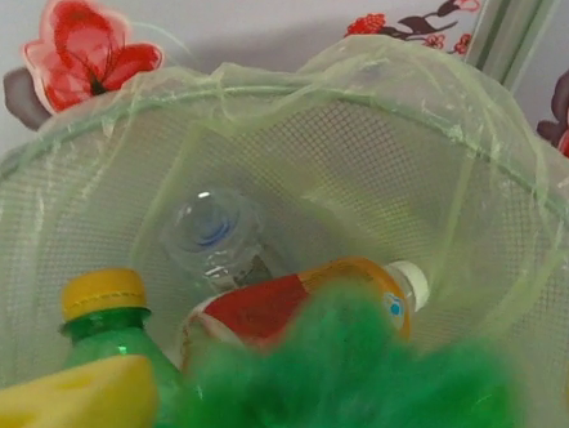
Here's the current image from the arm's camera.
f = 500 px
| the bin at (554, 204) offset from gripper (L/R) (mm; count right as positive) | 78 |
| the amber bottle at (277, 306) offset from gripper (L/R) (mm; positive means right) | -32 |
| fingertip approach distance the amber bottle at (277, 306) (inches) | 3.7 |
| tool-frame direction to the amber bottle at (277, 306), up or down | down |
